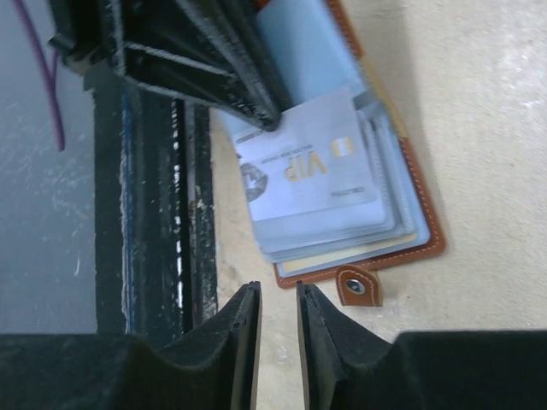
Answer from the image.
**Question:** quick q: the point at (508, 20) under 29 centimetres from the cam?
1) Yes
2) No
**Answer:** 1)

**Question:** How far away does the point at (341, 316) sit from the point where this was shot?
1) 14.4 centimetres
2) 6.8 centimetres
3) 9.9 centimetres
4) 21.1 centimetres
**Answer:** 3)

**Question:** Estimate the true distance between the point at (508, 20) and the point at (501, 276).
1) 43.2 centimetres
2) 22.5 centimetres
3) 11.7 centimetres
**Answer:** 3)

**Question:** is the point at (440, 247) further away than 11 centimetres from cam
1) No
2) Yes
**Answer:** 2)

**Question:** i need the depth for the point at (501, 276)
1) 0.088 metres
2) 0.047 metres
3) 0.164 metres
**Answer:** 3)

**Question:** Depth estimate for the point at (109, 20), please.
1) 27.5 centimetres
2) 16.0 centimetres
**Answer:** 2)

